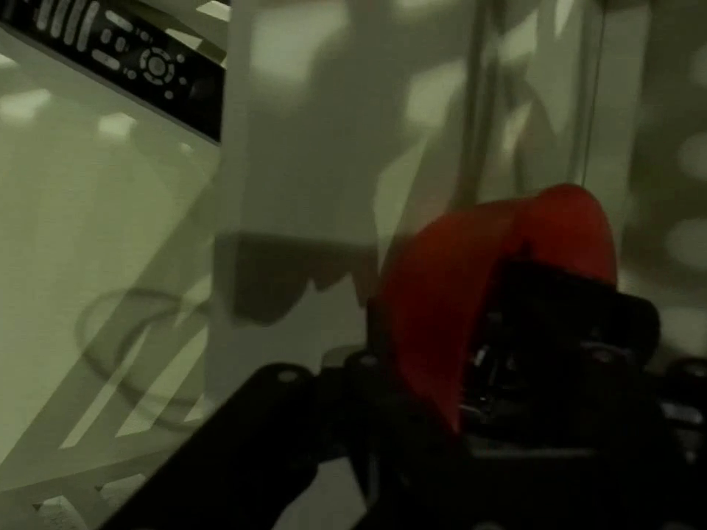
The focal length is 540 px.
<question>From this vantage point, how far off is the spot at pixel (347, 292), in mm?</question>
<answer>189 millimeters</answer>
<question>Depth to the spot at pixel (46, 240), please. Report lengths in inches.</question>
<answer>16.2 inches</answer>
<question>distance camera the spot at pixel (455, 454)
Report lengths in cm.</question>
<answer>8.7 centimeters</answer>
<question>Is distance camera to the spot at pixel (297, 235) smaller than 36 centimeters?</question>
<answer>Yep</answer>
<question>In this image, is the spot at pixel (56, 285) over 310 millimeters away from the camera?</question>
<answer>Yep</answer>
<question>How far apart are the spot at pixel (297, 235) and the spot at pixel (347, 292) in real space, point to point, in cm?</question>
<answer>3.1 centimeters</answer>
